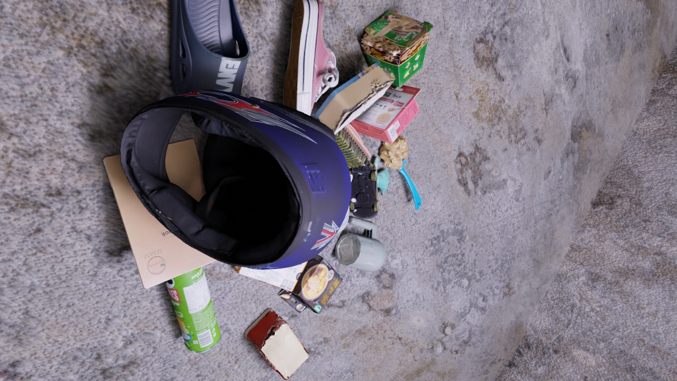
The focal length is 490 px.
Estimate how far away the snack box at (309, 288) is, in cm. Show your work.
Opposite edges: (333, 267), (294, 308)
True span ≈ 13.2 cm
Span in pixels = sqrt((333 - 294)^2 + (308 - 267)^2) = 57 px
Depth = focal length * true span / span in pixels = 490 * 13.2 / 57 = 113.5 cm
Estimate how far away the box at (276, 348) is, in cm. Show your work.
Opposite edges: (256, 318), (298, 367)
True span ≈ 14.7 cm
Span in pixels = sqrt((298 - 256)^2 + (367 - 318)^2) = 65 px
Depth = focal length * true span / span in pixels = 490 * 14.7 / 65 = 110.8 cm
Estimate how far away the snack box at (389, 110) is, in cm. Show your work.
Opposite edges: (368, 136), (420, 89)
True span ≈ 15.1 cm
Span in pixels = sqrt((420 - 368)^2 + (136 - 89)^2) = 70 px
Depth = focal length * true span / span in pixels = 490 * 15.1 / 70 = 105.7 cm
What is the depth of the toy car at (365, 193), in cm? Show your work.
Opposite edges: (368, 161), (369, 218)
True span ≈ 13.1 cm
Span in pixels = sqrt((369 - 368)^2 + (218 - 161)^2) = 57 px
Depth = focal length * true span / span in pixels = 490 * 13.1 / 57 = 112.6 cm
